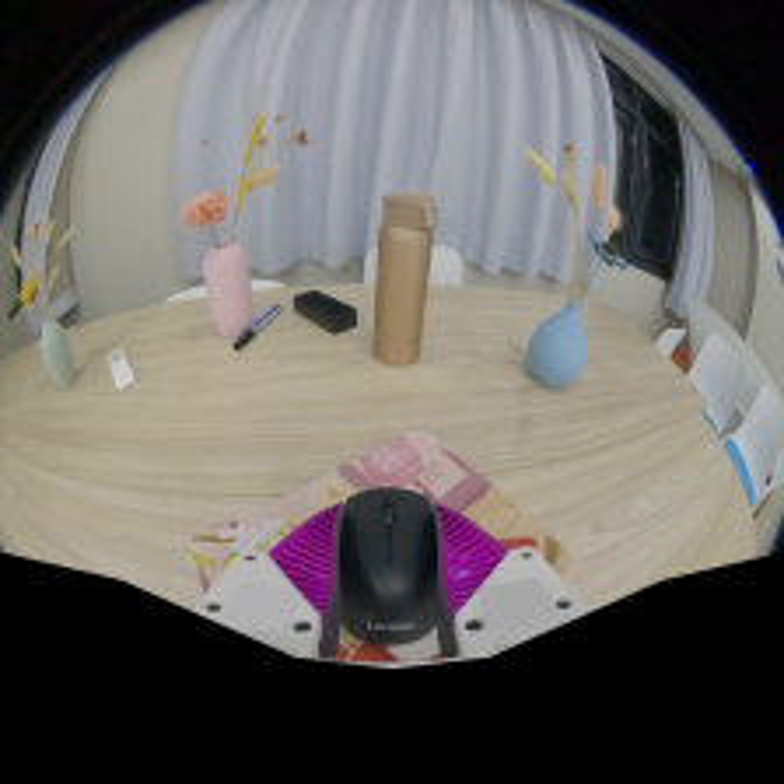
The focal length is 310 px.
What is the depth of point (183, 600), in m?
0.145
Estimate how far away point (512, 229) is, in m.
0.947
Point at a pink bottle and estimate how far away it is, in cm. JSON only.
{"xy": [225, 271], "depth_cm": 35.7}
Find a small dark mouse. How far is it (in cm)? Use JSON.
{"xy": [386, 586], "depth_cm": 9.9}
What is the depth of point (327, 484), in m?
0.250
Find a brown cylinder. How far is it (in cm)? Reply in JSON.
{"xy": [411, 218], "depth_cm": 28.5}
